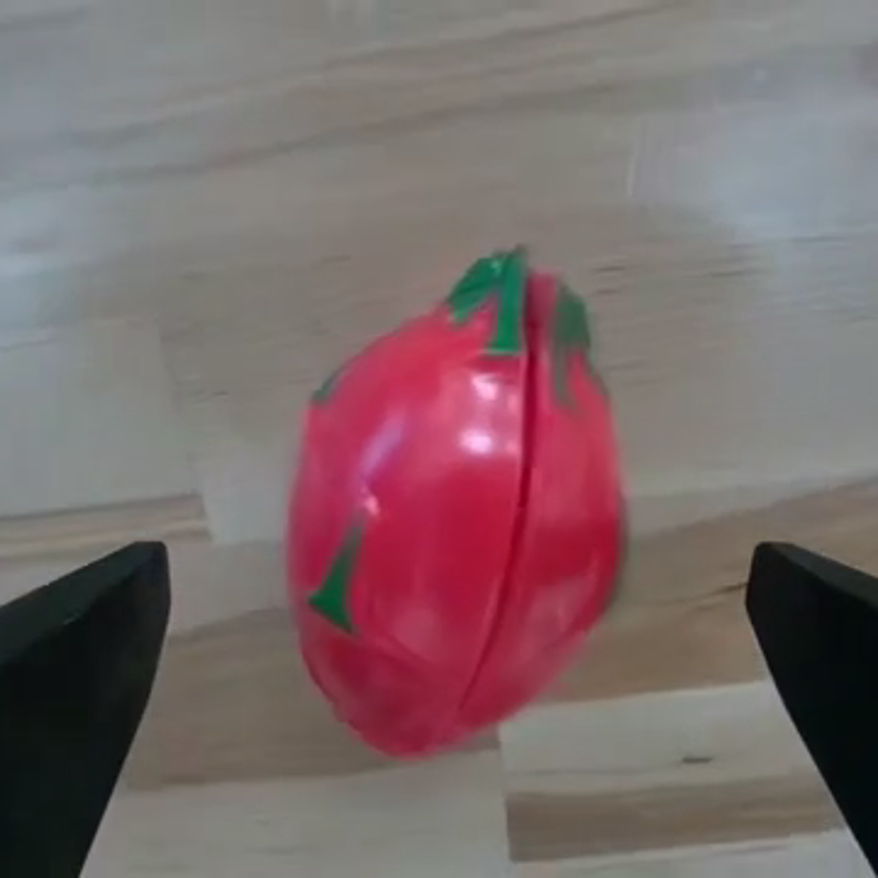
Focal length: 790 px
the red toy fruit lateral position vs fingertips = left by 4 millimetres
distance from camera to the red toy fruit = 94 millimetres
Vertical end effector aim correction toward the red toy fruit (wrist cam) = up
